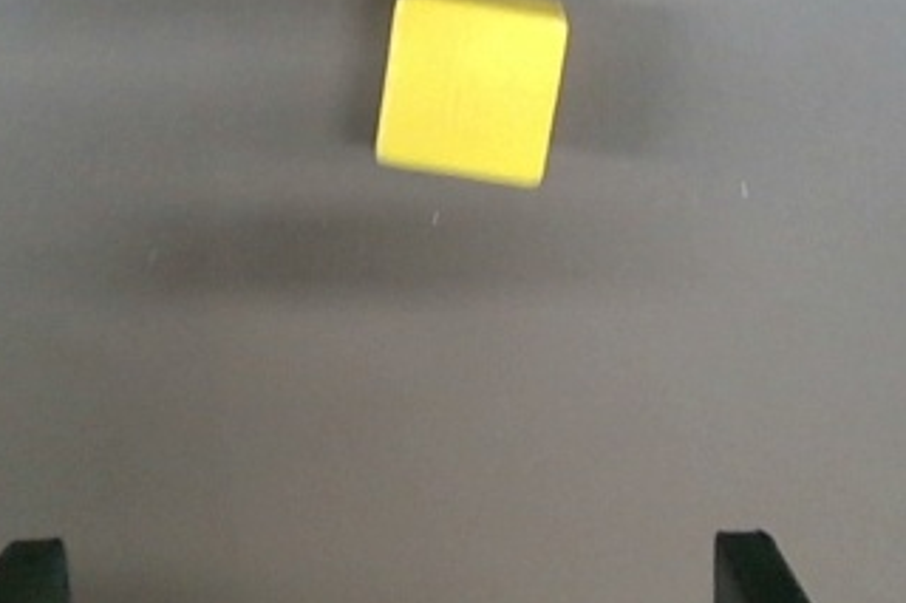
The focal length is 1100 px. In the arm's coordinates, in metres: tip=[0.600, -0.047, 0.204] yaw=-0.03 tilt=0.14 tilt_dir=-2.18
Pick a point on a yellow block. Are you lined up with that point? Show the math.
Yellow block: at (474, 52)
Going straight down, the gripper lands at: (474, 186)
Error right in the picture ≈ 0.002 m
Error up in the picture ≈ 0.052 m
Picture right, in the arm's axes = (cos(yaw), sin(yaw)) = (cos(-0.03), sin(-0.03)) = (1.000, -0.030)
Picture up, in the arm's axes = (-sin(yaw), cos(yaw)) = (0.030, 1.000)
Move = error right * picture right + error up * picture up = 0.002 * (1.000, -0.030) + 0.052 * (0.030, 1.000) = (0.004, 0.052) m
Goal = tip + move = (0.600, -0.047) + (0.004, 0.052) = (0.604, 0.005) m
Length of the move = sqrt(0.004^2 + 0.052^2) = 0.052 m
Lined up (within 0.02 m)? 0.052 >= 0.02, so no
